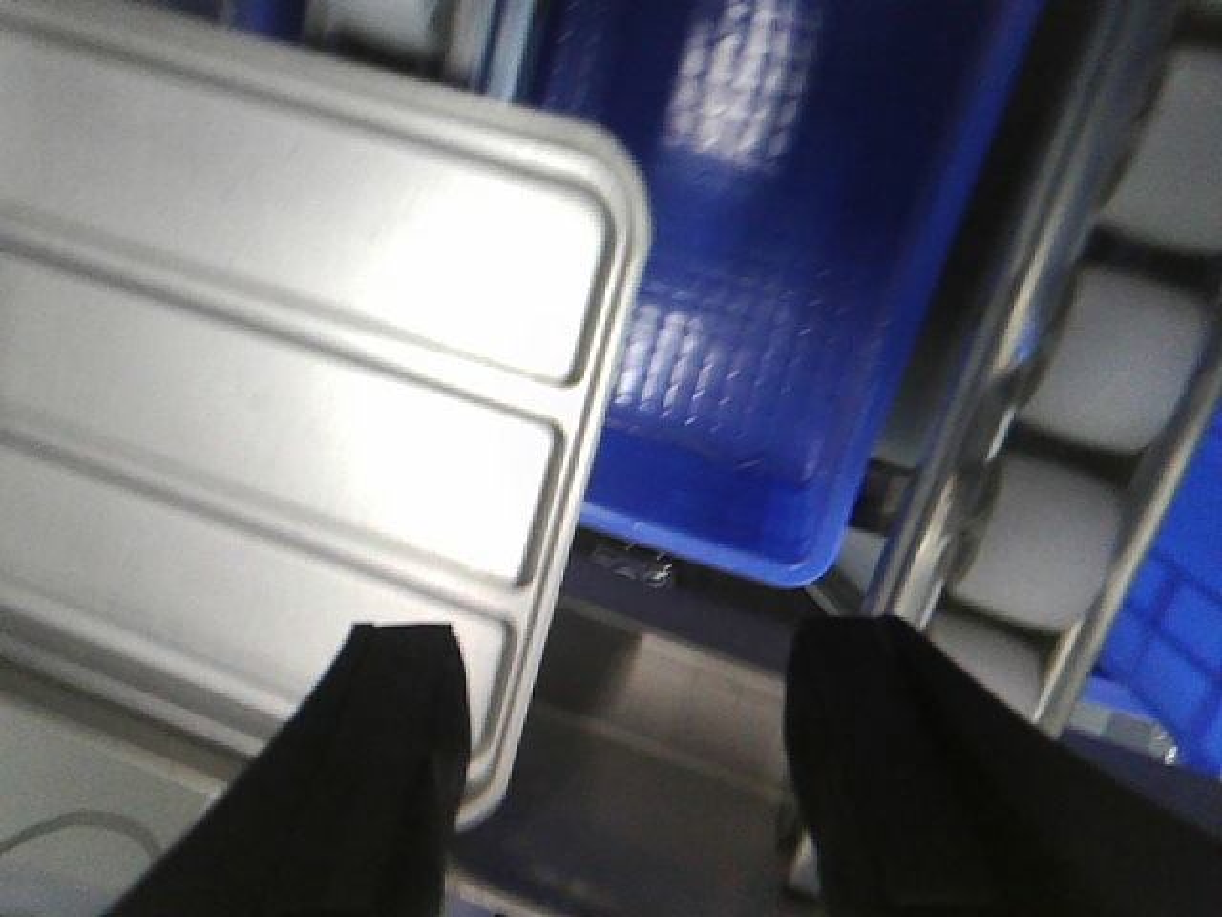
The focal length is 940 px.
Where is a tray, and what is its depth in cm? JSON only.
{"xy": [268, 381], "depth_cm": 20.4}
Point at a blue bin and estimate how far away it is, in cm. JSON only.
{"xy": [762, 344], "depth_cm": 69.8}
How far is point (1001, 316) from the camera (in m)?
0.192
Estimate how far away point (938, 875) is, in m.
0.071
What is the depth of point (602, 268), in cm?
18.1
